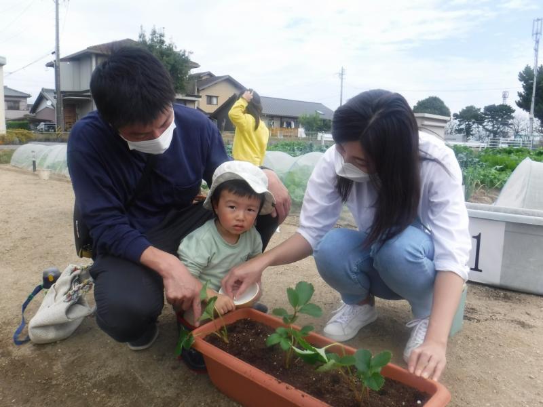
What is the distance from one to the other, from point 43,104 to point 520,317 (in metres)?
44.6

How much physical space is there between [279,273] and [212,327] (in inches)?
46.7

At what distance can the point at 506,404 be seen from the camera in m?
1.45

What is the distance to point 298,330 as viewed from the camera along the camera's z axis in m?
1.38

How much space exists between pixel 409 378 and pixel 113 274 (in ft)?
3.34

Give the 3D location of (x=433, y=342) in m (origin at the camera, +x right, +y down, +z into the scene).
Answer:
(0.43, 0.37, 1.18)

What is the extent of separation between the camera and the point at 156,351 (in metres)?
1.76

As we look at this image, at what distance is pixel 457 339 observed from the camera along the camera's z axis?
188 cm

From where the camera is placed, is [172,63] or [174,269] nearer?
[174,269]

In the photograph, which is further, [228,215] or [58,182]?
[58,182]

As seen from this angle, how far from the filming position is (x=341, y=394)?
3.98ft

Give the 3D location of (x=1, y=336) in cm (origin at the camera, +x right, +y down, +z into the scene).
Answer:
(-117, 57, 191)

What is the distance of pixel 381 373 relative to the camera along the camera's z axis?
1.27 m

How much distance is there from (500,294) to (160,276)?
1873 mm

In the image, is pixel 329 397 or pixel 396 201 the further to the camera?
pixel 396 201

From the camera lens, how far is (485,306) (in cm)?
225

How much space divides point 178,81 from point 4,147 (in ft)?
33.8

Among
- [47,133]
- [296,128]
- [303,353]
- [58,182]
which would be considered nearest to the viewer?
[303,353]

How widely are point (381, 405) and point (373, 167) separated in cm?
69

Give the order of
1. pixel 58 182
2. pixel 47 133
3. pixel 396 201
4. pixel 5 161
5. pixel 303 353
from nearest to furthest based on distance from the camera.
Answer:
pixel 303 353, pixel 396 201, pixel 58 182, pixel 5 161, pixel 47 133

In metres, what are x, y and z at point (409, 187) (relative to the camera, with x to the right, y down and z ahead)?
(0.45, -0.05, 1.43)

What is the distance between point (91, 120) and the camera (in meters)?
1.63

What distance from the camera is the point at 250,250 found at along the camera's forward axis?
189 cm
